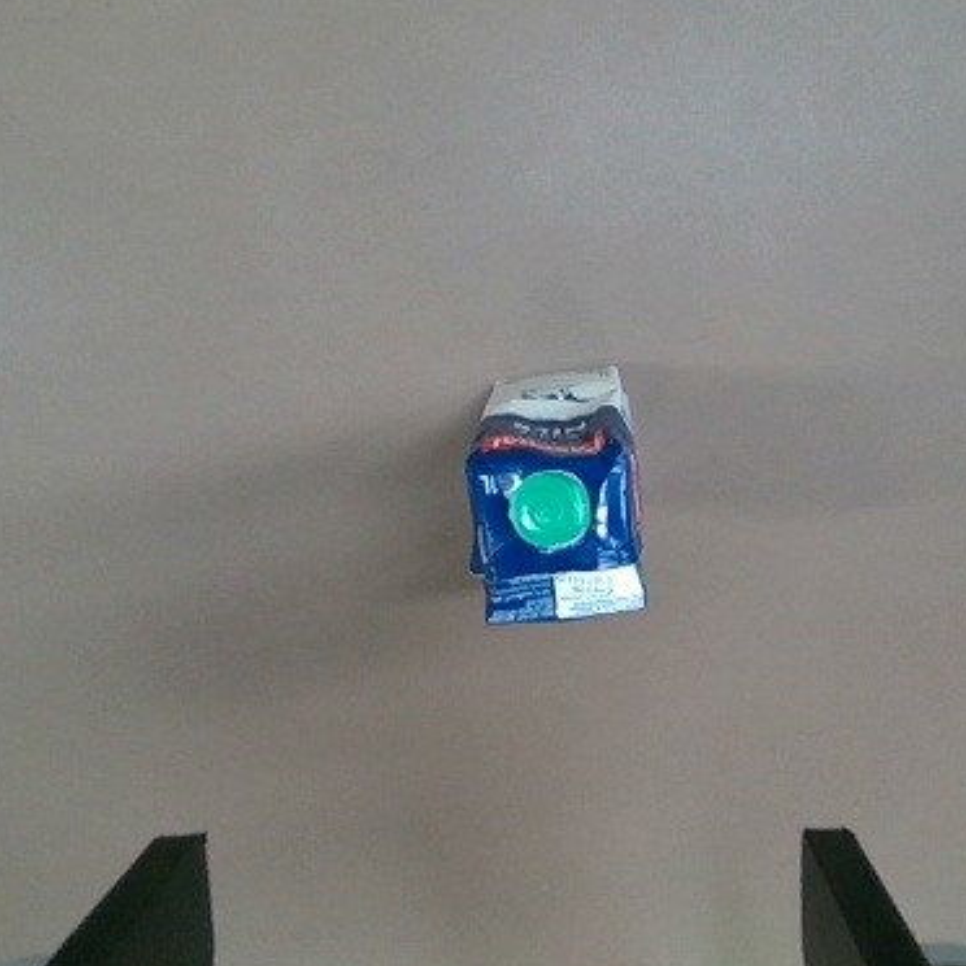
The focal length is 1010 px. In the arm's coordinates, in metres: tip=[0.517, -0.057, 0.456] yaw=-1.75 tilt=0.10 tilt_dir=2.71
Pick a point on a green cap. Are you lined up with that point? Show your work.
Green cap: at (551, 515)
Going straight down, the gripper lands at: (554, 499)
Gap right in the image ≈ -0.001 m
Gap up in the image ≈ -0.006 m
Image right, in the arm's axes = (cos(yaw), sin(yaw)) = (cos(-1.75), sin(-1.75)) = (-0.178, -0.984)
Image up, in the arm's axes = (-sin(yaw), cos(yaw)) = (0.984, -0.178)
Move = gap right · image right + gap up · image up = -0.001 · (-0.178, -0.984) + (-0.006) · (0.984, -0.178) = (-0.006, 0.002) m
New position = tip + move = (0.517, -0.057) + (-0.006, 0.002) = (0.511, -0.055) m
Length of the move = √((-0.006)² + 0.002²) = 0.006 m
Lined up (within 0.02 m)? 0.006 < 0.02, so yes
